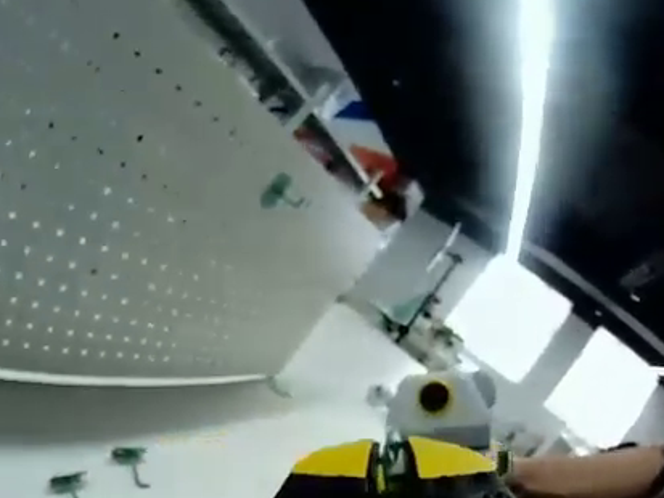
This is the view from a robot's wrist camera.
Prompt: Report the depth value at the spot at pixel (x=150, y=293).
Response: Roughly 0.34 m.

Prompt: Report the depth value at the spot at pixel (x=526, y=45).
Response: Roughly 1.56 m.

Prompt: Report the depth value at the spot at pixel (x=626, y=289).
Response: Roughly 3.45 m.

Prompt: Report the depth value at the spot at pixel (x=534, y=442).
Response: Roughly 4.11 m.

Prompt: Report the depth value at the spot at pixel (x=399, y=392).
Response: Roughly 0.24 m.

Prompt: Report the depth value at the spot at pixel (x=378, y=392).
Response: Roughly 0.90 m.

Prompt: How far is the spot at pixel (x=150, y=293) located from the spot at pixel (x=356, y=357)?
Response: Estimated: 1.00 m.

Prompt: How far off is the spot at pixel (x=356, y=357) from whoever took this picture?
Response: It's roughly 1.22 m from the lens.

